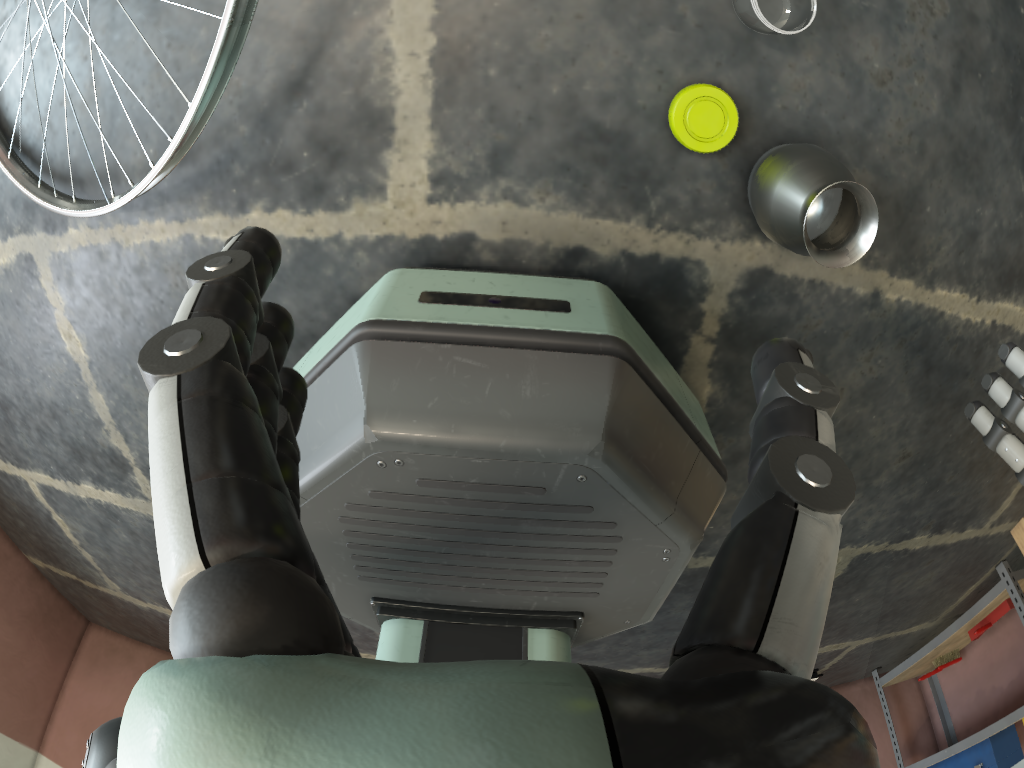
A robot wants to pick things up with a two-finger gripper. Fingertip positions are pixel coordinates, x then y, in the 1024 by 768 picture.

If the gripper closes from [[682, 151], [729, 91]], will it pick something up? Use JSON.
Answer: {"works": true}

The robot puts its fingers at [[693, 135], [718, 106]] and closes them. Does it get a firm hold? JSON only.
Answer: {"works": false, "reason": "too_narrow"}

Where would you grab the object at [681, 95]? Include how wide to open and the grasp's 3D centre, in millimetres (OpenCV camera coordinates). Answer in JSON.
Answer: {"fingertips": [[686, 155], [717, 79]], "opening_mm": 90, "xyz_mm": [196, -274, 440]}

